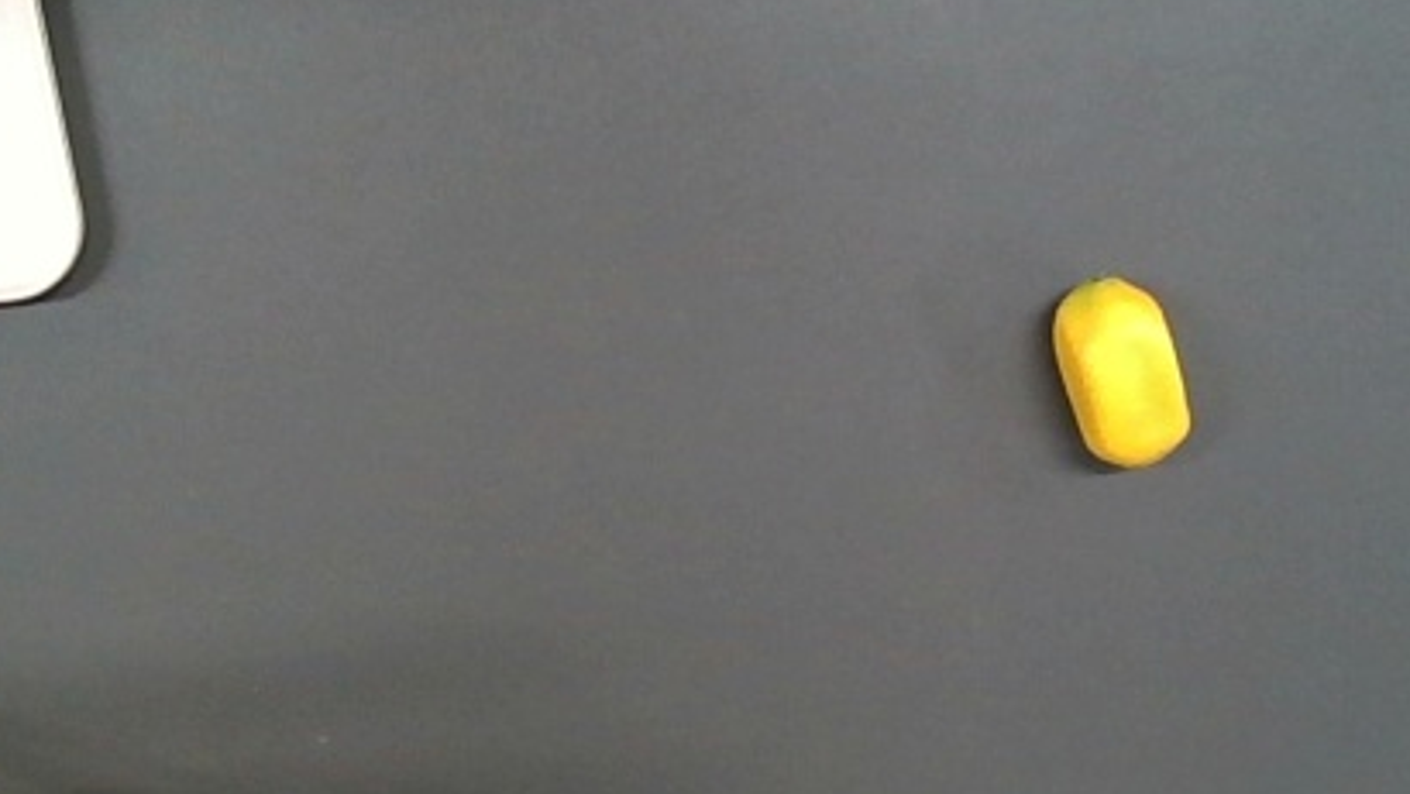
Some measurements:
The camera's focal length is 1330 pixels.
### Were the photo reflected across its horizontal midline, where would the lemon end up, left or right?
right

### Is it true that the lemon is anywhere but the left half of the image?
yes

